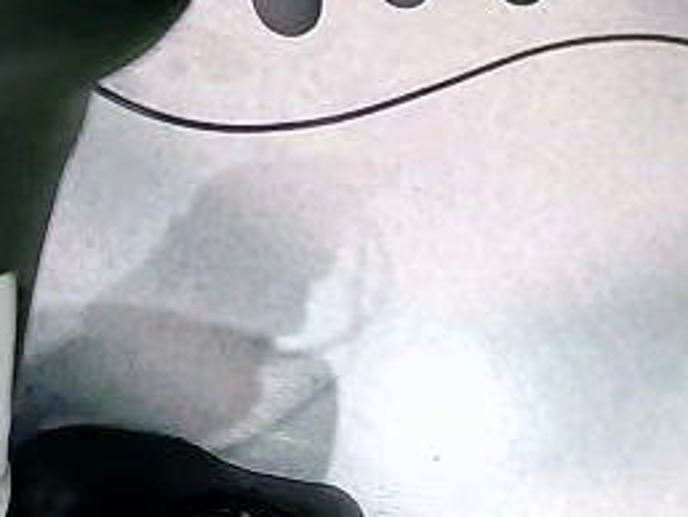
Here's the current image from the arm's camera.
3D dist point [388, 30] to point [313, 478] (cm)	27.3
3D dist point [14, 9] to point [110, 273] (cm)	46.5
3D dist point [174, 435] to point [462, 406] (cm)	16.5
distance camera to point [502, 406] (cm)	50.6
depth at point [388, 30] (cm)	51.8
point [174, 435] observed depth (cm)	49.3
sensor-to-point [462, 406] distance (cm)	50.5
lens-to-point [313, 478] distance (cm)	49.7
